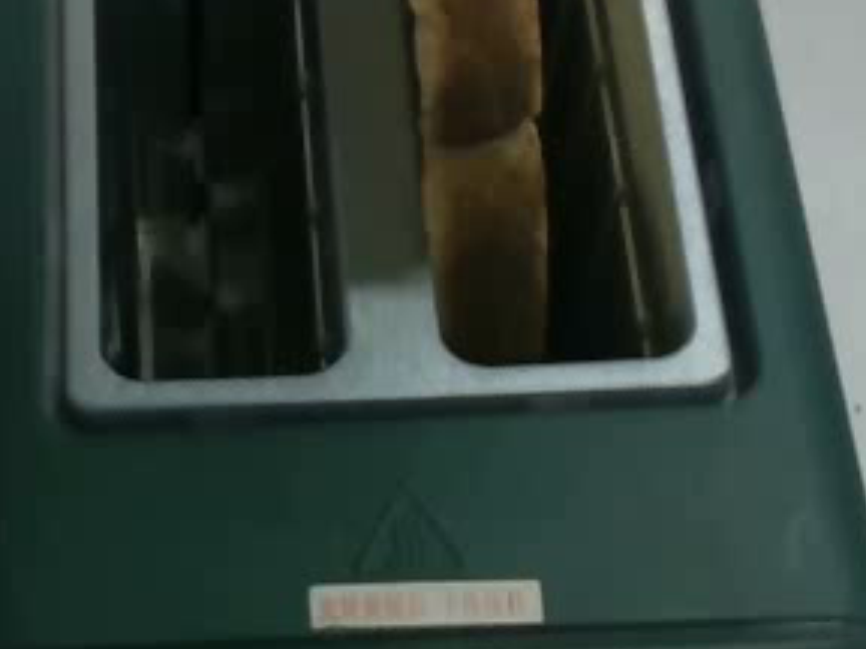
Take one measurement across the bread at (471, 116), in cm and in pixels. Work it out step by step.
Real size ≈ 1.6 cm
Edge pixels: (418, 121), (543, 110)
Size in the image = √((543 − 418)² + (121 − 110)²) = 125 px
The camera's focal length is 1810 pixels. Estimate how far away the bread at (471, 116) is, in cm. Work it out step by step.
Depth = focal length × real size / size in the image = 1810 × 1.6 / 125 = 23.2 cm
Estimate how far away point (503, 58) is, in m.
0.232
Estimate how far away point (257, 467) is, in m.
0.245
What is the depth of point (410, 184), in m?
0.264
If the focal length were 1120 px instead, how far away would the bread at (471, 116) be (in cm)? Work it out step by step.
Depth = focal length × real size / size in the image = 1120 × 1.6 / 125 = 14.3 cm
